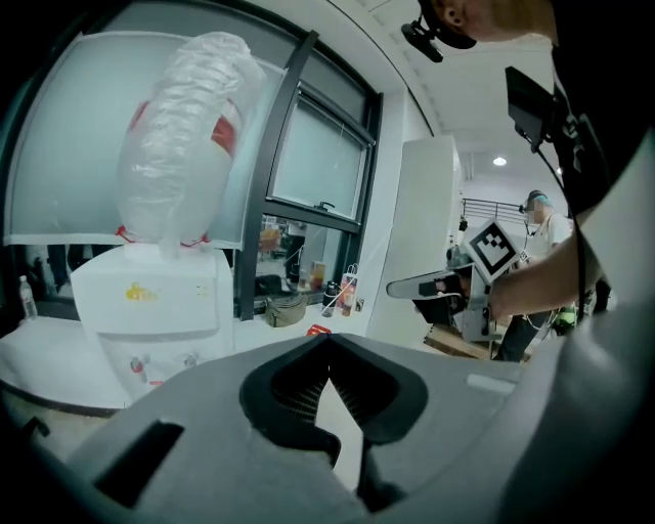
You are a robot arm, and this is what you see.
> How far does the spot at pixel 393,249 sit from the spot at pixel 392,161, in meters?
Best guess: 0.776 meters.
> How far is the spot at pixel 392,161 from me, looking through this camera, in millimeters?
Around 1152 millimeters.
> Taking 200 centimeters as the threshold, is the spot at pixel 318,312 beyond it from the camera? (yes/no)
No
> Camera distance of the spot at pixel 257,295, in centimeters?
Depth: 108.7 centimeters.
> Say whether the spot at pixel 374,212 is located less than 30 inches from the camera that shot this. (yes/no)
No
